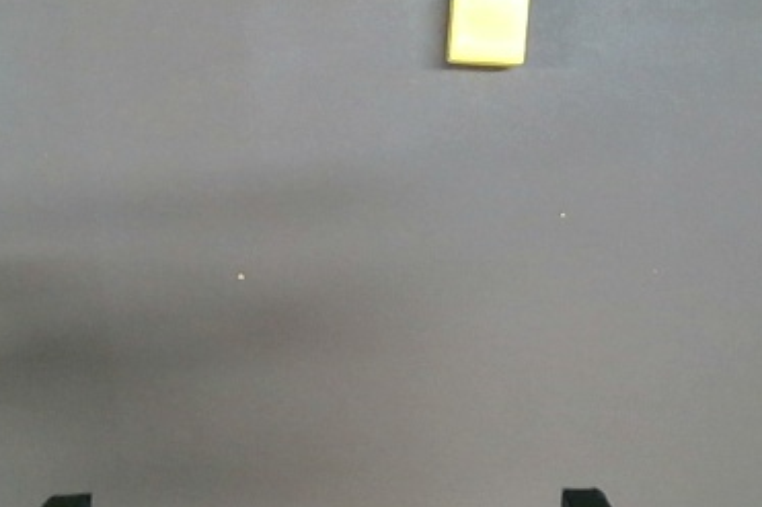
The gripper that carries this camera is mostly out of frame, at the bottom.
### Still short of the yellow block at 487,17 after the jaws advance 200 mm straight ahead? Answer in JSON.
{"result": true}

### in gripper-cam coordinates, is the yellow block at 487,17 an up move or a down move? Answer in JSON.
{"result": "up"}

### Determine if the yellow block at 487,17 is positioned left of the end effector. Answer in JSON.
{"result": false}

